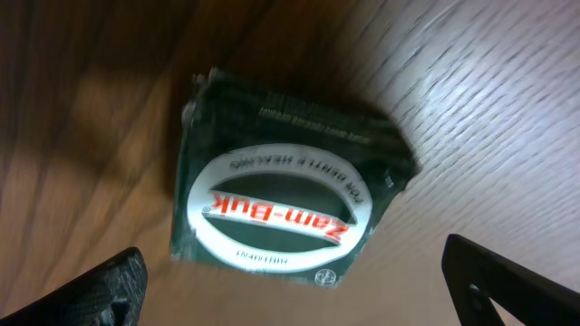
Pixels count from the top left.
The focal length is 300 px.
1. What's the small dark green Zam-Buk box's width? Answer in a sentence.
A gripper closing on the small dark green Zam-Buk box needs an opening of about 0.062 m.
